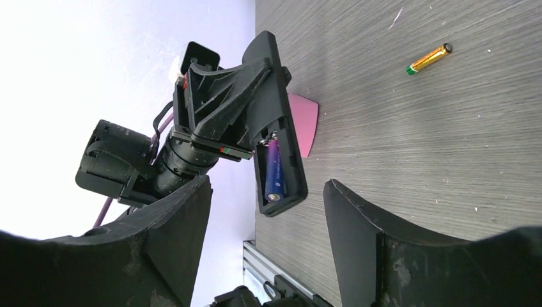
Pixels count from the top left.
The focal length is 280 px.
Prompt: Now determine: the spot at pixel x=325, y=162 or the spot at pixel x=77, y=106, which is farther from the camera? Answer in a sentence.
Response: For the spot at pixel x=325, y=162 versus the spot at pixel x=77, y=106, the deeper object is the spot at pixel x=77, y=106.

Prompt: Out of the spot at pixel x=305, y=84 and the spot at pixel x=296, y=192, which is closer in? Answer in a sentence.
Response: The spot at pixel x=305, y=84 and the spot at pixel x=296, y=192 differ in depth, and the closer of them is the spot at pixel x=296, y=192.

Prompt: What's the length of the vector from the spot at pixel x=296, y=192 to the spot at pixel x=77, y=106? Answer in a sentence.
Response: A straight line from the spot at pixel x=296, y=192 to the spot at pixel x=77, y=106 would be 64.8cm long.

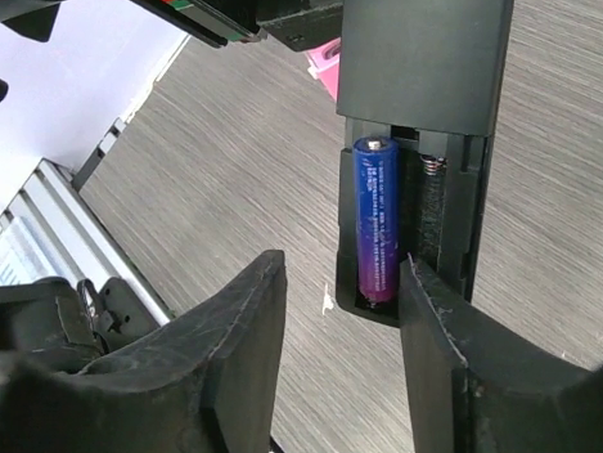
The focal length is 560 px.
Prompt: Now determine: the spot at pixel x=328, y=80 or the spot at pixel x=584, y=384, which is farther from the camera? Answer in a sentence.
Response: For the spot at pixel x=328, y=80 versus the spot at pixel x=584, y=384, the deeper object is the spot at pixel x=328, y=80.

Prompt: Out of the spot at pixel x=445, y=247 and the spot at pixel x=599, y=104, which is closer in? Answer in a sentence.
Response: The spot at pixel x=445, y=247 and the spot at pixel x=599, y=104 differ in depth, and the closer of them is the spot at pixel x=445, y=247.

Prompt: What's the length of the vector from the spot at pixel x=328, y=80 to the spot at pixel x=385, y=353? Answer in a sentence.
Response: A straight line from the spot at pixel x=328, y=80 to the spot at pixel x=385, y=353 would be 19.7cm long.

